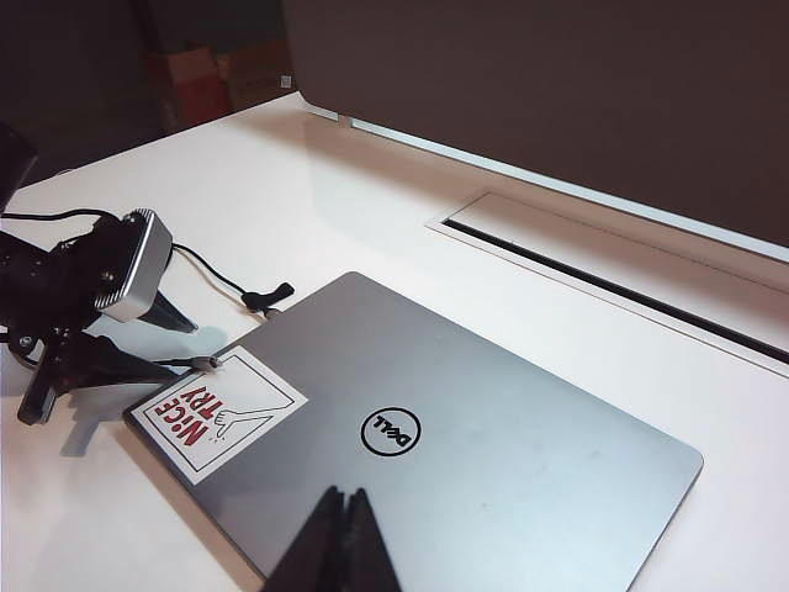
- The arm must reach the silver laptop seen at (506, 480), starting from the red-lettered sticker seen at (210, 416); which direction across the image is that, left or right?
= right
- Looking through the camera, which side of the silver laptop seen at (506, 480) does the red-lettered sticker seen at (210, 416) not sit on, left or right?
= right
